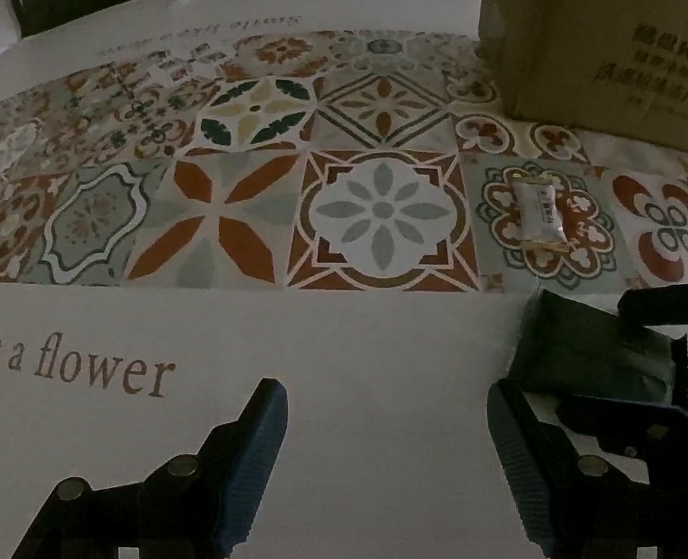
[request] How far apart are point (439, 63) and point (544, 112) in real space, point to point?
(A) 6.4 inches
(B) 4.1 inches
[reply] (B) 4.1 inches
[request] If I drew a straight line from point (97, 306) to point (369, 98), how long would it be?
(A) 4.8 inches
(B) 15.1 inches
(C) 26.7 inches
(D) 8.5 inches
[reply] (D) 8.5 inches
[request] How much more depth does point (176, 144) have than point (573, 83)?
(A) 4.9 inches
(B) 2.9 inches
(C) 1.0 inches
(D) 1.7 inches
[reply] (D) 1.7 inches
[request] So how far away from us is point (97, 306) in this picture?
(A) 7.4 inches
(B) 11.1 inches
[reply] (A) 7.4 inches
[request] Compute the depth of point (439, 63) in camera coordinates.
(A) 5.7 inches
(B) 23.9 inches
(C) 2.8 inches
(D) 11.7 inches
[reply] (D) 11.7 inches
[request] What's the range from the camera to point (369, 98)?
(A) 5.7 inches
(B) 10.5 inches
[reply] (B) 10.5 inches
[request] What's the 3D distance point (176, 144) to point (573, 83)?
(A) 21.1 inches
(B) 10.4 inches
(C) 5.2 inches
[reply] (B) 10.4 inches
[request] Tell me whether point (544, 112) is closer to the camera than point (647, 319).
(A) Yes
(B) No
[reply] (B) No
